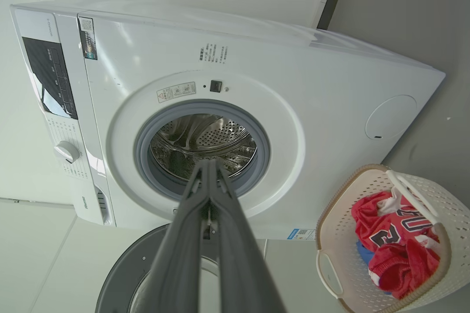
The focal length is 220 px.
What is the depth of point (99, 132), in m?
0.477
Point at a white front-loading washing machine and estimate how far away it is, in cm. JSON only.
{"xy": [175, 86], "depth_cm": 42.9}
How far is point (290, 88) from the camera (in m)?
0.412
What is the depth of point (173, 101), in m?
0.450
